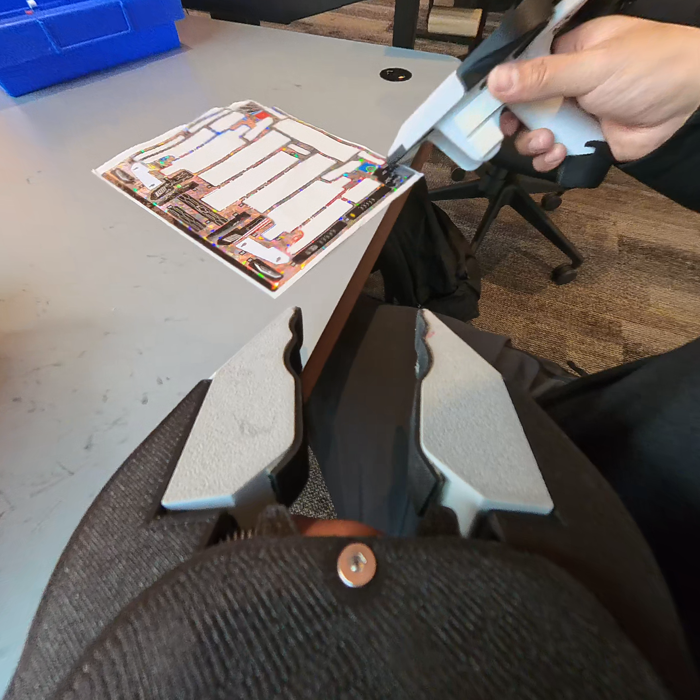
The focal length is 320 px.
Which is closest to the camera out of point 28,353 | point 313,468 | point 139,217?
point 28,353

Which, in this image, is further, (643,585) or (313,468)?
(313,468)

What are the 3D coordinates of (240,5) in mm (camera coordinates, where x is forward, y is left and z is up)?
(431, 150, 475)

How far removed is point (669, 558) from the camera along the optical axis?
0.084 meters

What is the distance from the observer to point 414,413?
8.2cm

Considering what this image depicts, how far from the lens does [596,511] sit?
60mm

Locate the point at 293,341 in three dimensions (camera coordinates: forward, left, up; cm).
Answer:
(10.9, 1.9, 0.3)

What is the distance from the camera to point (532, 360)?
27.8 centimetres

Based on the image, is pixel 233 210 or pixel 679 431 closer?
pixel 679 431

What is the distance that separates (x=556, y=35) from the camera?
0.655ft

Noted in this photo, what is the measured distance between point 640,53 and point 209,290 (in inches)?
11.03

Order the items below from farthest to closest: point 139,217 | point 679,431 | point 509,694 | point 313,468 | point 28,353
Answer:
point 313,468, point 139,217, point 28,353, point 679,431, point 509,694

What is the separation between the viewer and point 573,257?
1005 millimetres

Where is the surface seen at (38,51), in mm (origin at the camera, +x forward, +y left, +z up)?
(297, 286, 276)

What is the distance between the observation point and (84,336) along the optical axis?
0.178m

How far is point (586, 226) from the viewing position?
1192mm

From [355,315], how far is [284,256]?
4.31 inches

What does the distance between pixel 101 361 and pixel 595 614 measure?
0.207 meters

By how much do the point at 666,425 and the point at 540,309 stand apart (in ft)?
3.406

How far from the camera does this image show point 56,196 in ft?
0.784

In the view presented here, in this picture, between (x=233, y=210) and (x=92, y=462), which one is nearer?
(x=92, y=462)

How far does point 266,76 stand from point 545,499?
44.3 cm

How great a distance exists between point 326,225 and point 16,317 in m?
0.186
